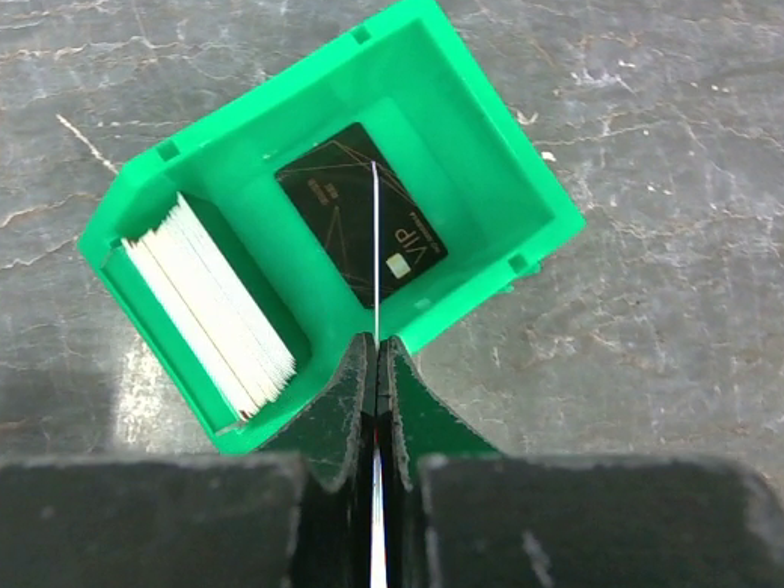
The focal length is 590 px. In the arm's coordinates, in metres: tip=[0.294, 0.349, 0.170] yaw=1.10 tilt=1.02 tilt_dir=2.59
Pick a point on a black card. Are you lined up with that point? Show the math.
Black card: pixel (329, 184)
Where the gripper would land if it went straight down: (338, 355)
Offset right in the image ≈ -0.006 m
Offset up in the image ≈ 0.087 m
Image right, in the arm's axes = (cos(yaw), sin(yaw)) = (cos(1.10), sin(1.10)) = (0.454, 0.891)
Image up, in the arm's axes = (-sin(yaw), cos(yaw)) = (-0.891, 0.454)
Move = offset right · image right + offset up · image up = -0.006 · (0.454, 0.891) + 0.087 · (-0.891, 0.454) = (-0.080, 0.034) m
New position = tip + move = (0.294, 0.349) + (-0.080, 0.034) = (0.214, 0.383) m
Length of the move = √((-0.080)² + 0.034²) = 0.087 m
Lined up (within 0.02 m)? 0.087 ≥ 0.02, so no
